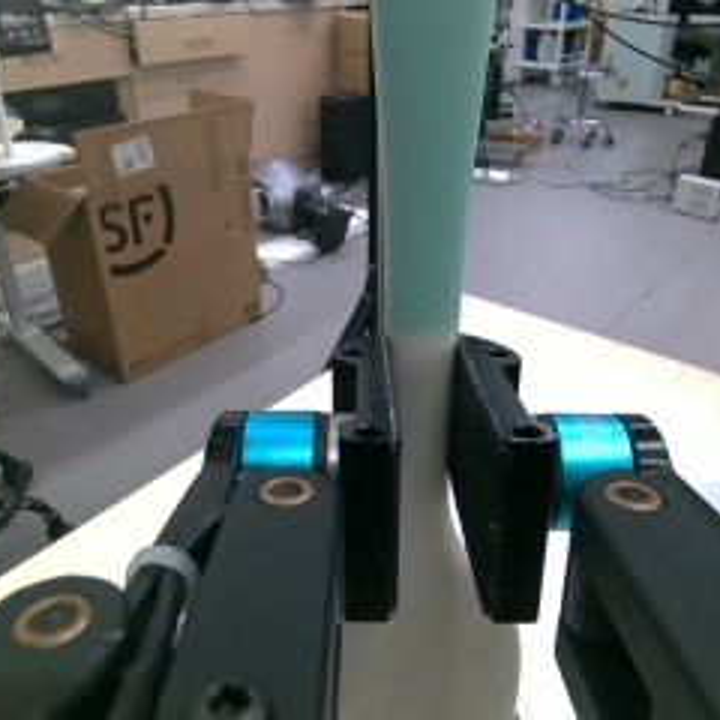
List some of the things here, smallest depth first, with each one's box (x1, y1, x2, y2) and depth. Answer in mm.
- cardboard box: [0, 93, 261, 381], 1697 mm
- black computer tower: [318, 93, 375, 183], 3230 mm
- cardboard box: [333, 9, 372, 96], 3255 mm
- office chair: [549, 63, 615, 150], 4798 mm

